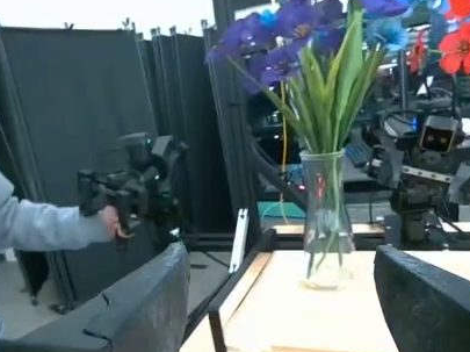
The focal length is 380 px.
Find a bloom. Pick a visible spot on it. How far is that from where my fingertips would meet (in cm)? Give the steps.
Where the fingertips would meet: pixel (290, 258), depth ≈ 10.9 cm
Bloom: pixel (463, 44), depth ≈ 27.6 cm
Forward = object depth − fingertip depth = 27.6 − 10.9 = 16.7 cm
Right of the fingertips ≈ 14.4 cm
Down from the fingertips ≈ -12.9 cm
Distance = √(forward² + right² + down²) = √(16.7² + 14.4² + (-12.9)²) = 25.5 cm
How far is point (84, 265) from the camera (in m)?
2.534
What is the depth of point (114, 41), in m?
2.404
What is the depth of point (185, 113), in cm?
279.7
